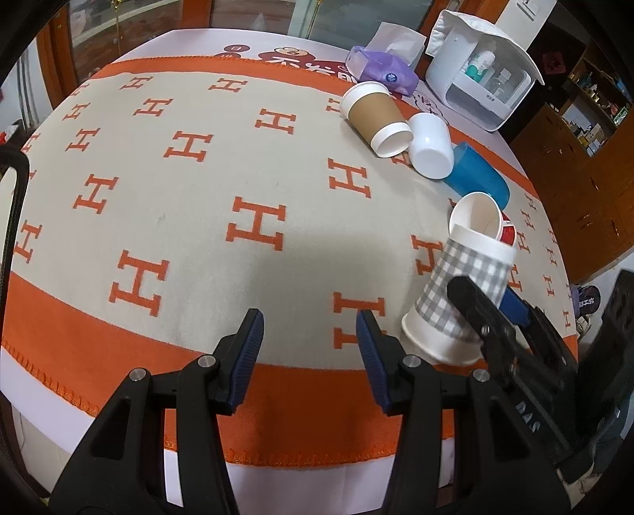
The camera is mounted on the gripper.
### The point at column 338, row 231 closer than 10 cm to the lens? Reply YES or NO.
NO

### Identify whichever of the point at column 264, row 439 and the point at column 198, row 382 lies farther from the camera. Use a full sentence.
Between the point at column 264, row 439 and the point at column 198, row 382, the greater distance from the camera belongs to the point at column 264, row 439.

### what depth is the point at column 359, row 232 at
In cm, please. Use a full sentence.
The point at column 359, row 232 sits 22.6 cm from the camera.

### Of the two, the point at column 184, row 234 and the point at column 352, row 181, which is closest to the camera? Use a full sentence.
Checking the point at column 184, row 234 against the point at column 352, row 181, the one with less depth is the point at column 184, row 234.

